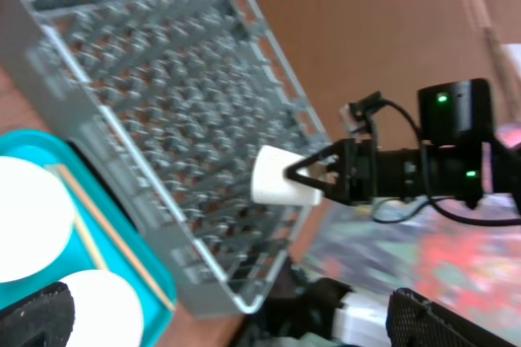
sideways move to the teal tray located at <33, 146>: 24cm left.
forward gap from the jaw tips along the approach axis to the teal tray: 30cm.
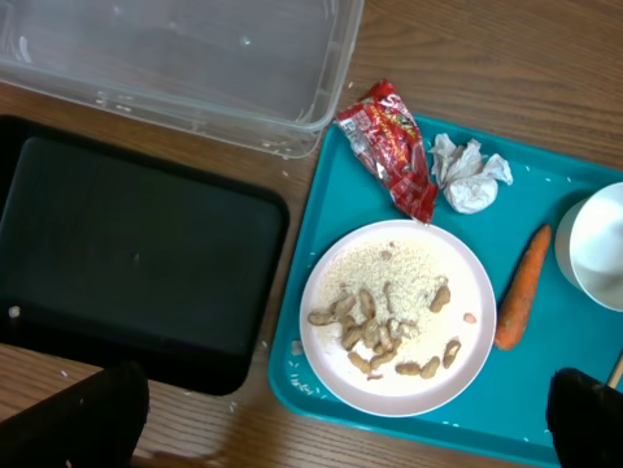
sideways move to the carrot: 16cm right.
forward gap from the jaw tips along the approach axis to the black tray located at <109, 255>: 27cm.
